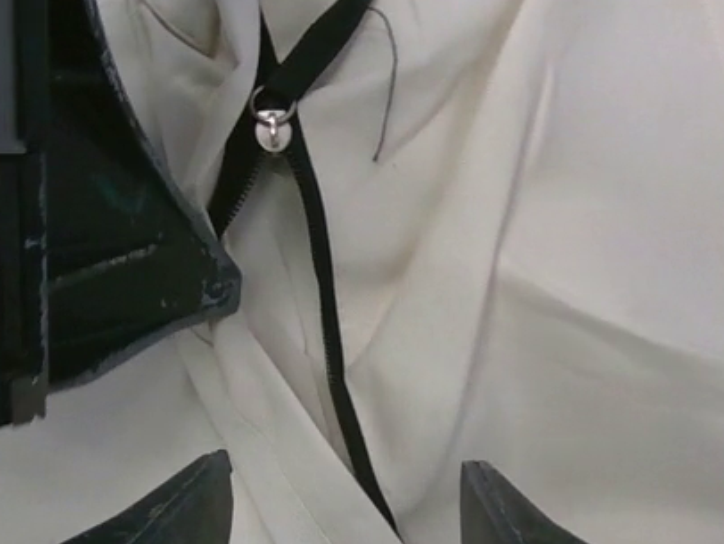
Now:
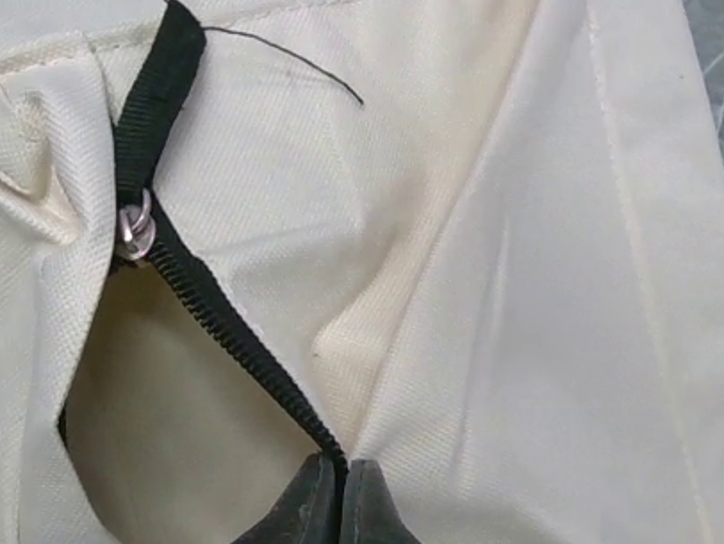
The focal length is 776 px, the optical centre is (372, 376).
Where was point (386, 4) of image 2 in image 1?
out of view
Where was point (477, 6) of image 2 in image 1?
out of view
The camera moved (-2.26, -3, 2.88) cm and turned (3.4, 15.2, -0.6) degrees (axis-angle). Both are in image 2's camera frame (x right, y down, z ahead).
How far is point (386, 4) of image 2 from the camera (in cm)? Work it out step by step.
In image 1: out of view, so can't triangulate
Estimated depth ≈ 22.4 cm
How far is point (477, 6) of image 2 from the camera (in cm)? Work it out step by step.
In image 1: out of view, so can't triangulate
Estimated depth ≈ 23.3 cm
